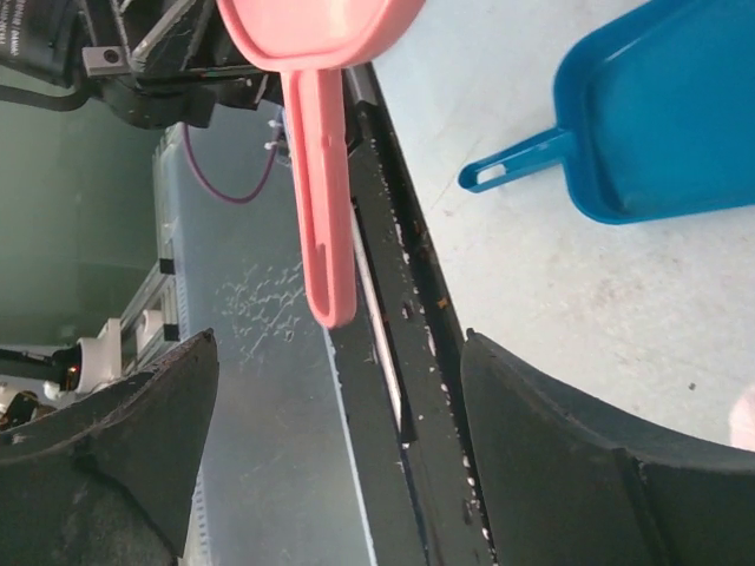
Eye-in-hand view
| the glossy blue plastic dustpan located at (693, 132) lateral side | right |
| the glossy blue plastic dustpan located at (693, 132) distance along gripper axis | 5.7 inches |
